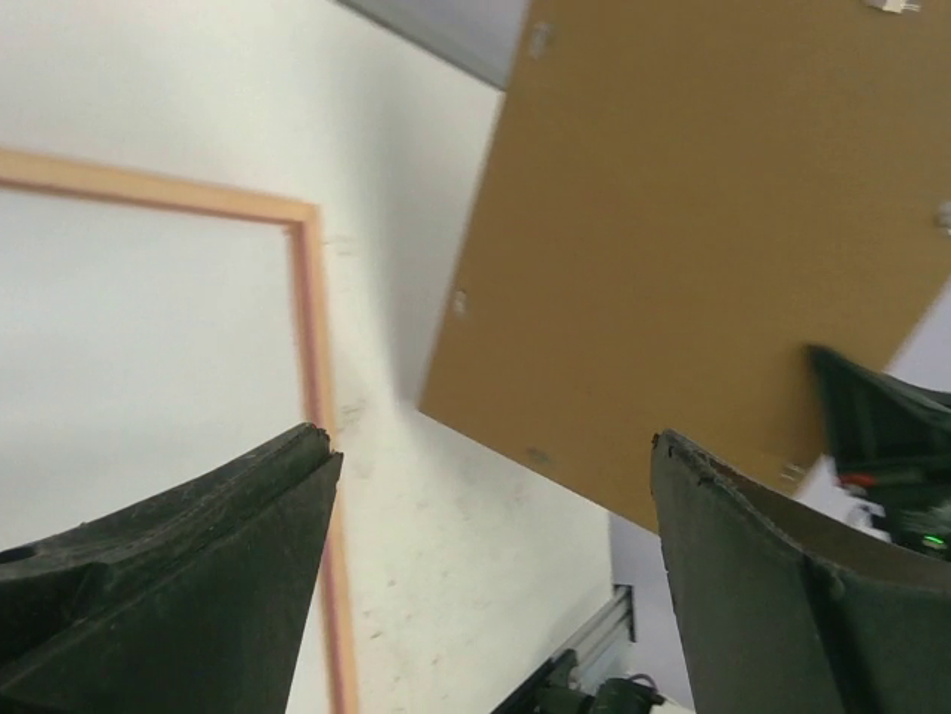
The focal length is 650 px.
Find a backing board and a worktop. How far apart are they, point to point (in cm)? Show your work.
Backing board: at (746, 223), depth ≈ 40.9 cm
Worktop: at (376, 134), depth ≈ 56.6 cm
Offset across the image ≈ 29.1 cm
Depth offset = 56.6 − 40.9 = 15.7 cm
Distance = √(offset across the image² + depth offset²) = √(29.1² + 15.7²) = 33.1 cm
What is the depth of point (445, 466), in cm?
63.7
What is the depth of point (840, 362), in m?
0.408
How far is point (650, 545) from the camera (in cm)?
101.6
